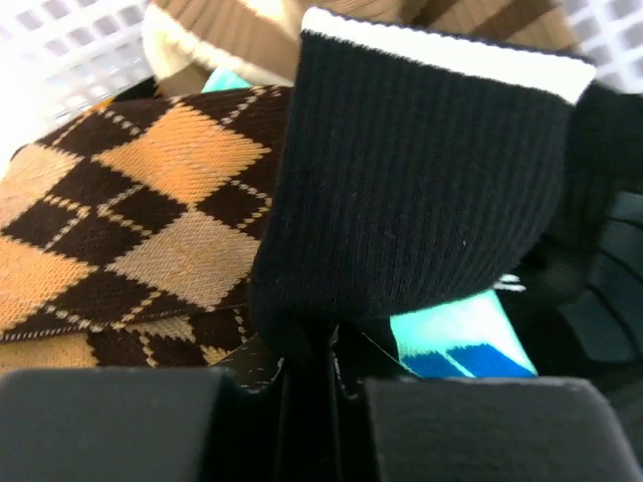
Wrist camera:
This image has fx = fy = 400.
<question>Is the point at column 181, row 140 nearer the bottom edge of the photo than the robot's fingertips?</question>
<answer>no</answer>
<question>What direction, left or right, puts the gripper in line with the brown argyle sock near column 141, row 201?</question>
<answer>left</answer>
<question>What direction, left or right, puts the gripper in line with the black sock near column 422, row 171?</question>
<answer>right</answer>
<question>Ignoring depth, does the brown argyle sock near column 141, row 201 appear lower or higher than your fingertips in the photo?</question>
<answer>higher</answer>
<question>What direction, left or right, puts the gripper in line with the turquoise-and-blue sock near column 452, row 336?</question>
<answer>right</answer>
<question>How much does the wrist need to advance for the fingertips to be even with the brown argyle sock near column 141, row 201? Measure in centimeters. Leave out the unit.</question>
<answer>1.2</answer>
